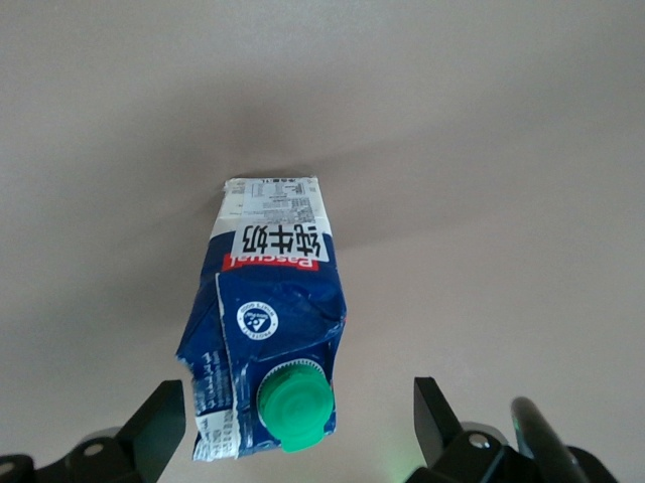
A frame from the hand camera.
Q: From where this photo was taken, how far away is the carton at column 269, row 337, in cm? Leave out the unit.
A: 16.1
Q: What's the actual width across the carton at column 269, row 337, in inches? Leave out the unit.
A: 2.6
